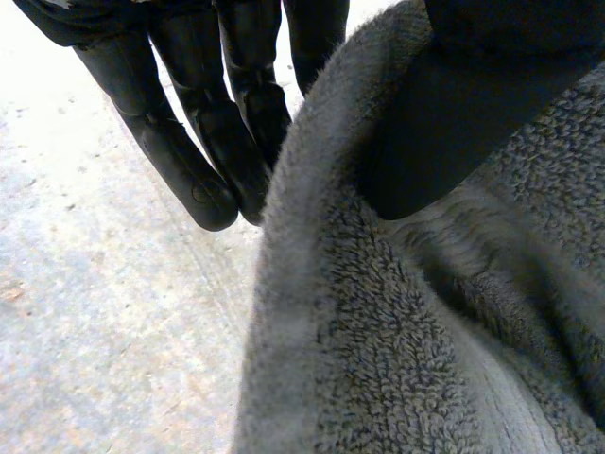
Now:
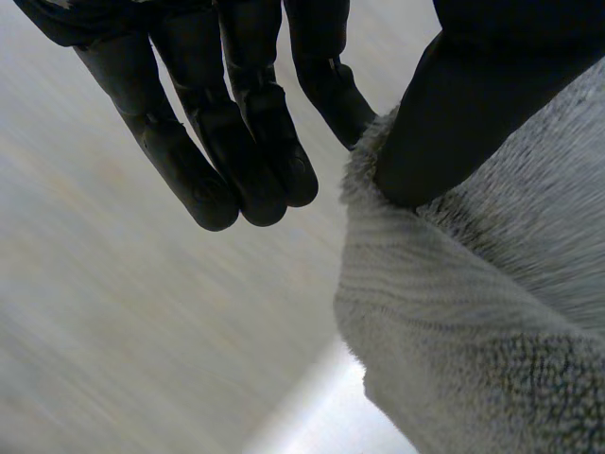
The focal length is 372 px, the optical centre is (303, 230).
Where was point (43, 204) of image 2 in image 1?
out of view
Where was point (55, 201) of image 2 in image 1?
out of view
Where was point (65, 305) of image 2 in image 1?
out of view
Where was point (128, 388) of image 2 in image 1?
out of view
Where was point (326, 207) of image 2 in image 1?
[208, 357]
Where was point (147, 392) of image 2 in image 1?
out of view
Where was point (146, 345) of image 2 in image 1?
out of view
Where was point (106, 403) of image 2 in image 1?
out of view
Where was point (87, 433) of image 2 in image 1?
out of view
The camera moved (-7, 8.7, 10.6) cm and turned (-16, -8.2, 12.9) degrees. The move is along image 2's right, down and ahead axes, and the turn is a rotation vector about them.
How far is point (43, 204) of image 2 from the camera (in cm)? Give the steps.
Same point in image 1: out of view, so can't triangulate
Estimated depth ≈ 43.7 cm
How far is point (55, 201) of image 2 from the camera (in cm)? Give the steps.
Same point in image 1: out of view, so can't triangulate
Estimated depth ≈ 44.1 cm
